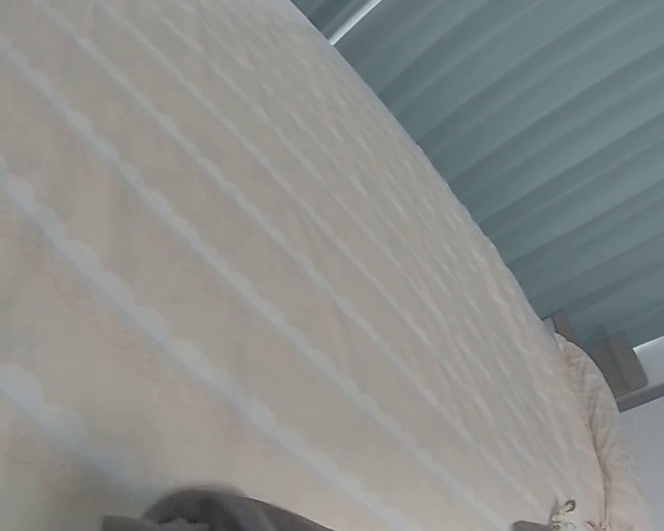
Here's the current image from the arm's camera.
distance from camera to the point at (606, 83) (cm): 103.1
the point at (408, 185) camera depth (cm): 73.9
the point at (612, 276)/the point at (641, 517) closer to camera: point at (641, 517)
